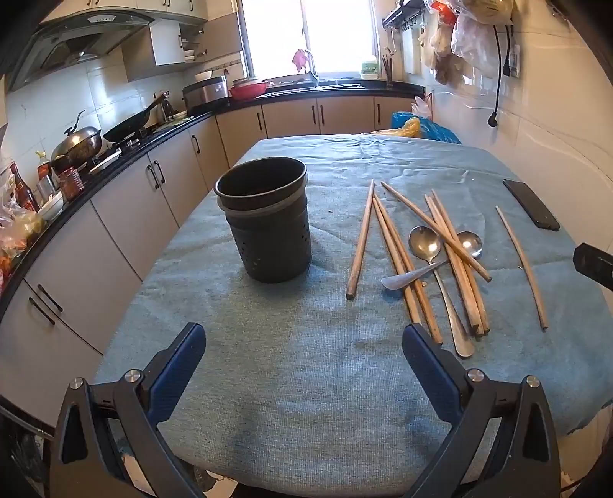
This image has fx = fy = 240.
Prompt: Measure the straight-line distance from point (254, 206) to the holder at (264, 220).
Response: 15 millimeters

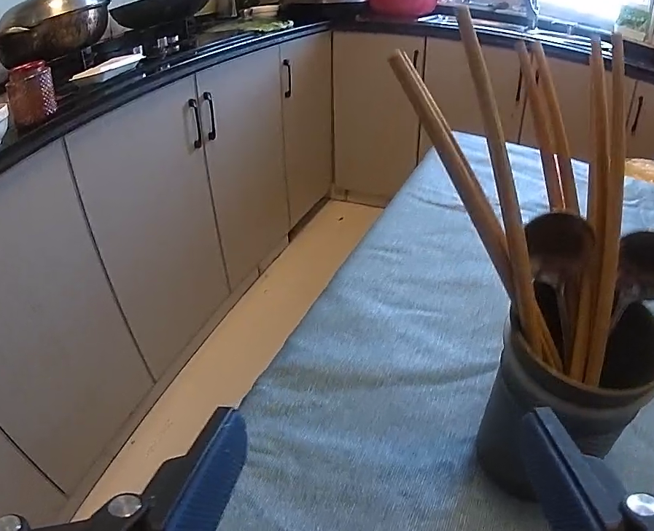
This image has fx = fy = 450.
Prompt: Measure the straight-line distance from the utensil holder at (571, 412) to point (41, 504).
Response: 1038 millimeters

